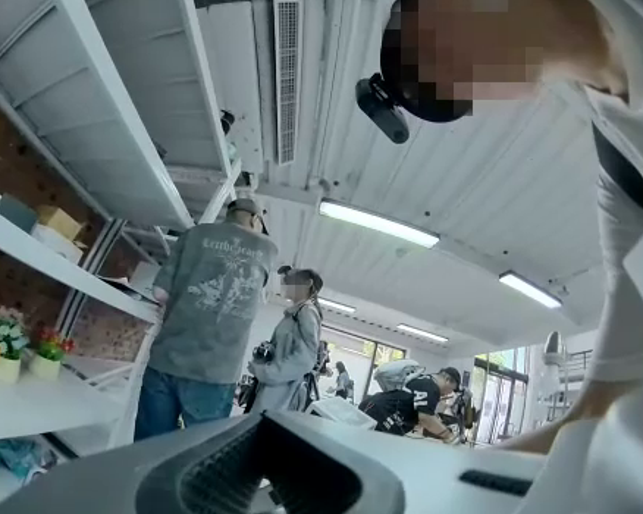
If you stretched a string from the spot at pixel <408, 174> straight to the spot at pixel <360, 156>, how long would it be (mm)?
About 495 mm
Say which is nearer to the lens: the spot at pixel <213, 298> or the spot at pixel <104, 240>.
The spot at pixel <213, 298>
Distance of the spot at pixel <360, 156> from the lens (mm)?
About 2156 mm
